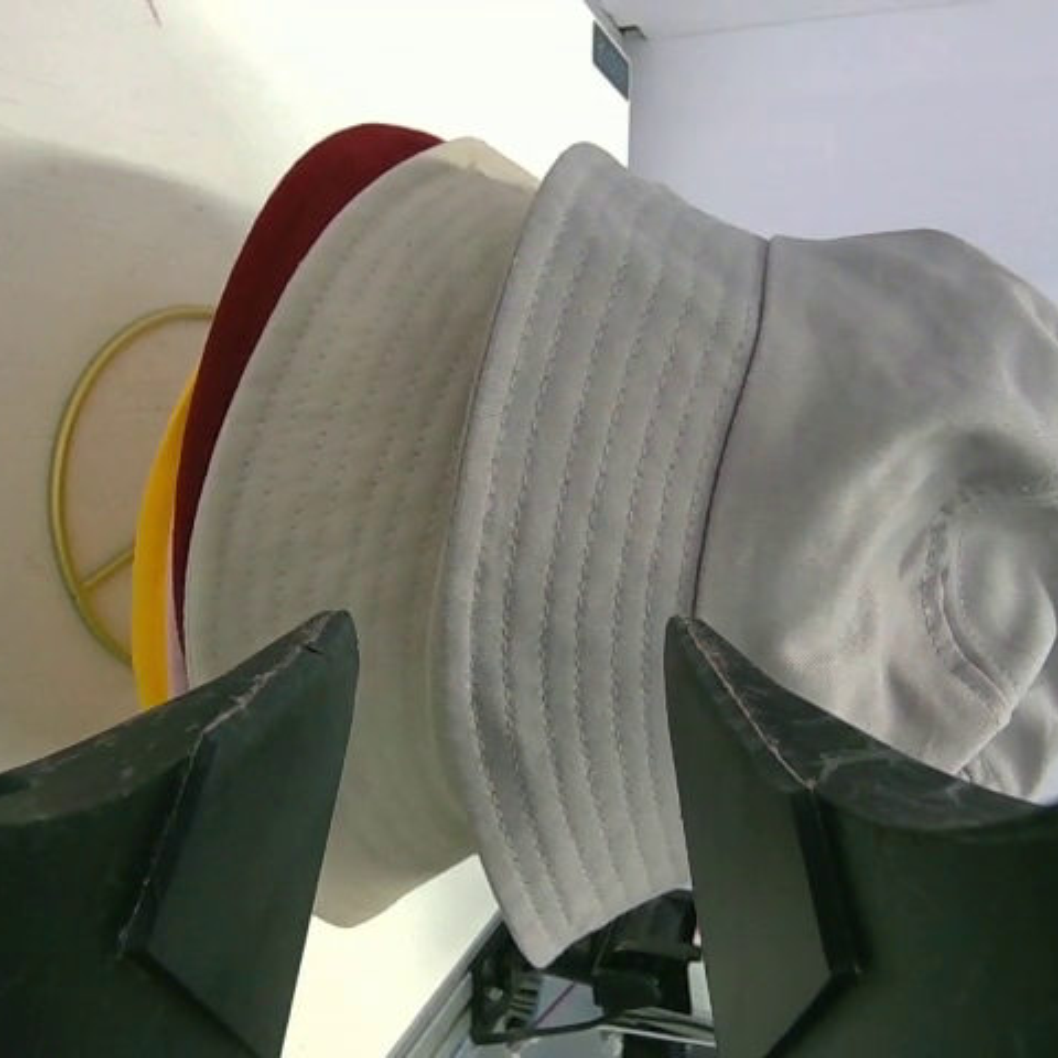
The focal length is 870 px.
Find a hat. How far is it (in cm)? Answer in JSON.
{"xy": [836, 450], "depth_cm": 16.7}
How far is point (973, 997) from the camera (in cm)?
4.9
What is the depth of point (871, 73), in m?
0.798
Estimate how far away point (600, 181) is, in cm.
17.7
